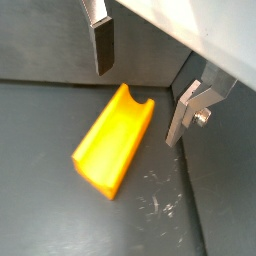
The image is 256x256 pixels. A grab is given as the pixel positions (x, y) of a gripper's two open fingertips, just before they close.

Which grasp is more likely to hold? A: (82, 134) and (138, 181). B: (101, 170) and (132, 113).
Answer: A

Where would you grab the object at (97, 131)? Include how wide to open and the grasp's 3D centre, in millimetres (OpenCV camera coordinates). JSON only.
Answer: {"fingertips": [[90, 124], [148, 155]], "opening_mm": 78, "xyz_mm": [-8, 10, 195]}

